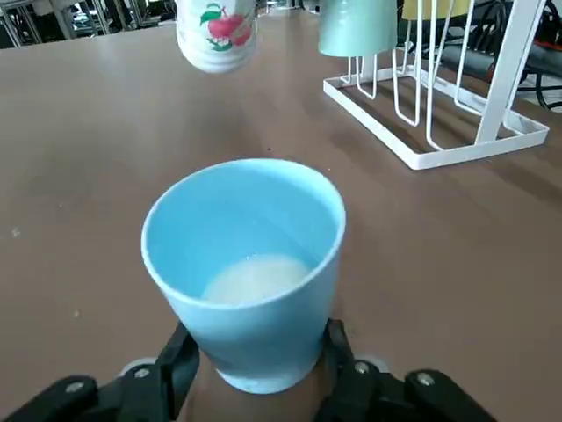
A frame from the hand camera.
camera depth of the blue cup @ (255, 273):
160 millimetres
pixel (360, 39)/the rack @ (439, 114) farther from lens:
the rack @ (439, 114)
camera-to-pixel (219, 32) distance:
262 millimetres
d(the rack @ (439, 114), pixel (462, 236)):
198 millimetres
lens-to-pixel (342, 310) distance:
184 millimetres
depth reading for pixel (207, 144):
357 millimetres
